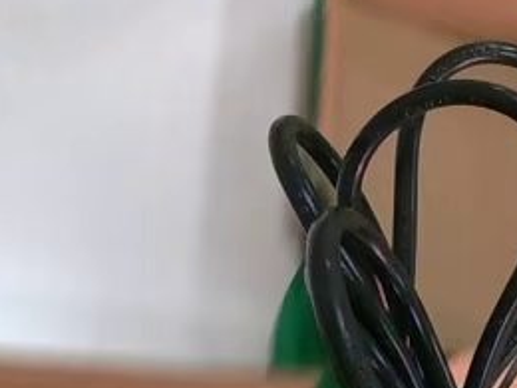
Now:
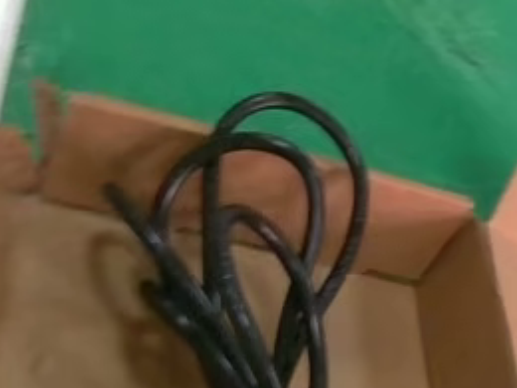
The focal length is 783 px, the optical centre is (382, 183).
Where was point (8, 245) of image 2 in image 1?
[340, 26]
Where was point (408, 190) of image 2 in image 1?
out of view
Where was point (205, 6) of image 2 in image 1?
out of view
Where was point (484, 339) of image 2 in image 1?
out of view
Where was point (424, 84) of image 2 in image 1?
out of view
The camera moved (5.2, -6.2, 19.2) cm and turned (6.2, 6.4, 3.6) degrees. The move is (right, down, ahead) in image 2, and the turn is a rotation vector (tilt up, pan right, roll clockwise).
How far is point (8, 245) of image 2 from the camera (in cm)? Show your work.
In image 1: (340, 26)
Lens distortion: small
Without the rotation = (340, 26) rotated by (-6.2, -6.4, -3.6) degrees = (246, 117)
Parallax in x = 246 - 8 = 238 px
Pixels from centre = 246 - 382 = -136 px
Depth = (focal length · move right - pixels from centre · move ahead) / parallax = (783 · 5.2 - (-136) · 19.2) / 238 = (4071.6 - (-2611.2)) / 238 = 6682.8 / 238 = 28.1 cm
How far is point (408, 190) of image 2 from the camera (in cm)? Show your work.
In image 1: out of view, so can't triangulate
Estimated depth ≈ 32.8 cm
